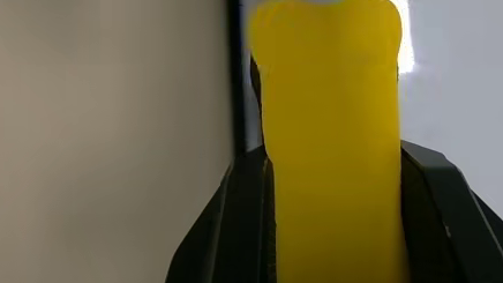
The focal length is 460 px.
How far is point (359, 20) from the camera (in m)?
0.091
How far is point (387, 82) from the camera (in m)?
0.088
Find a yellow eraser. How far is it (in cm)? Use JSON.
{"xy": [325, 57], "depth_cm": 9.0}
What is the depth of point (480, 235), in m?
0.067
